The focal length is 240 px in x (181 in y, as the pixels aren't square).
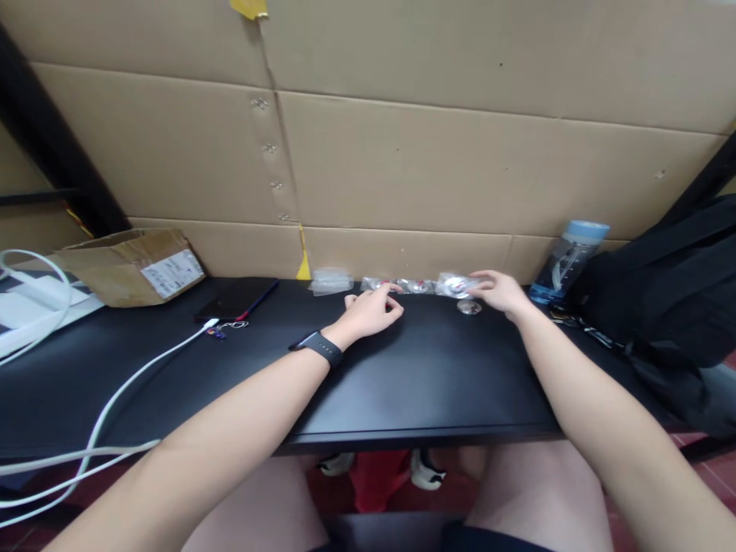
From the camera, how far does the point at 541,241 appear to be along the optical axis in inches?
19.42

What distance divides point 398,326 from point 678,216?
0.64m

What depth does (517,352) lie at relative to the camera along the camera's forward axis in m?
0.39

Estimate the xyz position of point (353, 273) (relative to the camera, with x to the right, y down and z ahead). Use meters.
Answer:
(-0.031, -0.007, 0.596)

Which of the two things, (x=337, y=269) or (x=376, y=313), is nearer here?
(x=376, y=313)

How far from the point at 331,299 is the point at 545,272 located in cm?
48.8

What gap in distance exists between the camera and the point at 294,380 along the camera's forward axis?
274mm

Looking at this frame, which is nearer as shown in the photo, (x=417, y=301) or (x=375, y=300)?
(x=375, y=300)

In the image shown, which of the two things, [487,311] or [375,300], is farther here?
[487,311]

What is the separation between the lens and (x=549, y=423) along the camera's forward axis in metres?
0.29

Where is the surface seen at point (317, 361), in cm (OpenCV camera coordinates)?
(-5.7, 13.5, 30.4)

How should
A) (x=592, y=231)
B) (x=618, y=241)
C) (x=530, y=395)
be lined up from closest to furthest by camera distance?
(x=530, y=395) < (x=592, y=231) < (x=618, y=241)

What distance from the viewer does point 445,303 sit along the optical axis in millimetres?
507

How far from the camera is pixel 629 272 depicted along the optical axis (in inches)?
15.29

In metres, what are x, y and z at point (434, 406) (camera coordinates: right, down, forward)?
(0.089, 0.229, 0.311)

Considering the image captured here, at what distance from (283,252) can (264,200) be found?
0.14 m

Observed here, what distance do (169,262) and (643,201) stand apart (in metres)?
0.97

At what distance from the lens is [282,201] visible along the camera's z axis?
19.28 inches

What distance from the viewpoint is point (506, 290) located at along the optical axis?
15.04 inches

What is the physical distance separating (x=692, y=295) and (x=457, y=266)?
40.0cm

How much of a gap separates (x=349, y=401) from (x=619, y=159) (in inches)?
27.90

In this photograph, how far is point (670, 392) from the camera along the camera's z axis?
10.77 inches

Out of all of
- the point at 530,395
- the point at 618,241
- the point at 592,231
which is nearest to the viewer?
the point at 530,395
